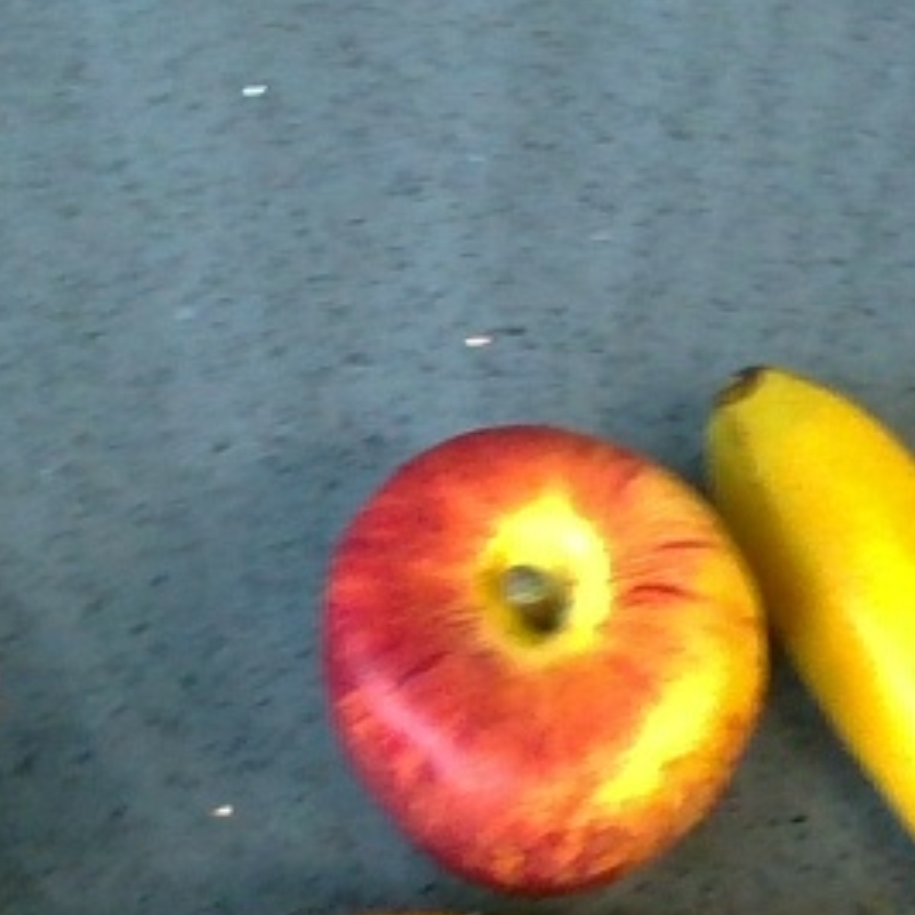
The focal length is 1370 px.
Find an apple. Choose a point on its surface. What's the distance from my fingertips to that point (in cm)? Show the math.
Where the fingertips would meet: pixel (528, 661), depth ≈ 10.2 cm
Apple: pixel (543, 642), depth ≈ 20.1 cm
Ahead = object depth - fingertip depth = 20.1 - 10.2 = 9.9 cm
Right of the fingertips ≈ 1.1 cm
Down from the fingertips ≈ 1.8 cm
Straight-line distance = √(ahead² + right² + down²) = √(9.9² + 1.1² + 1.8²) = 10.1 cm
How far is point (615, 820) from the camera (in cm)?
19.2
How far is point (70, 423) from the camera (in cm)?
28.4
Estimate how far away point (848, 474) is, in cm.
24.1
